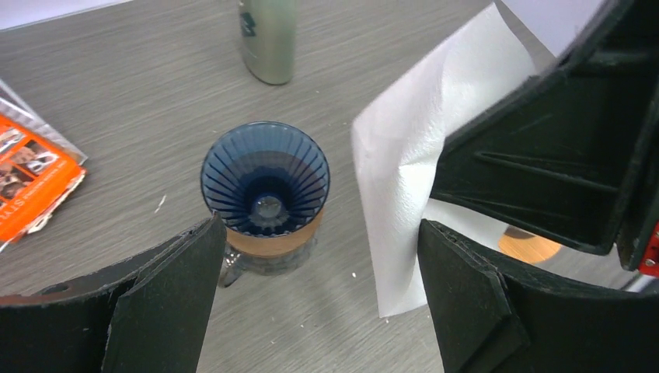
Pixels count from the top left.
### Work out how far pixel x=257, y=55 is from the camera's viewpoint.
About 431 mm from the camera.

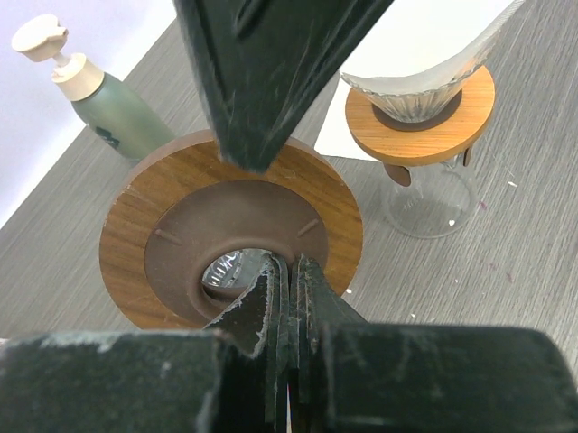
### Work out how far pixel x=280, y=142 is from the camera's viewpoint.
About 103 mm from the camera.

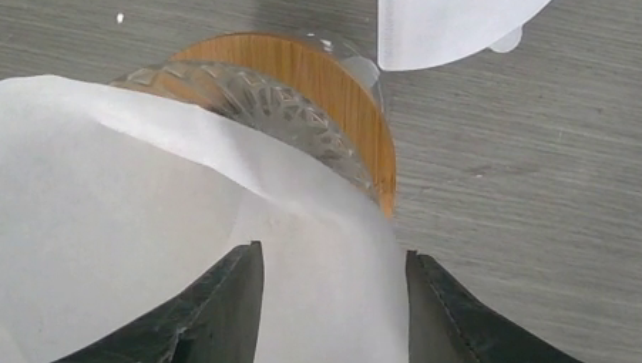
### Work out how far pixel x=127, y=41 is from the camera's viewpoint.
About 360 mm from the camera.

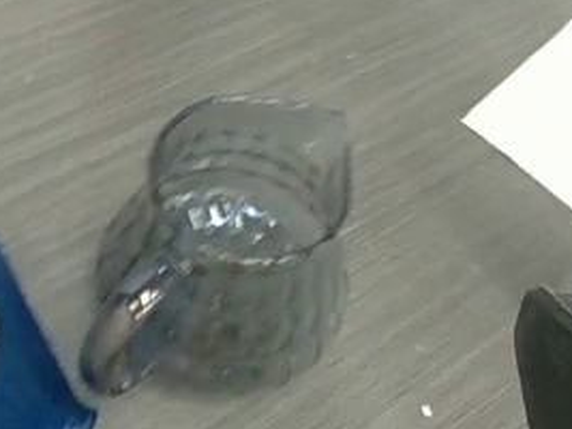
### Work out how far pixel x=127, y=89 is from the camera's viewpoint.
About 477 mm from the camera.

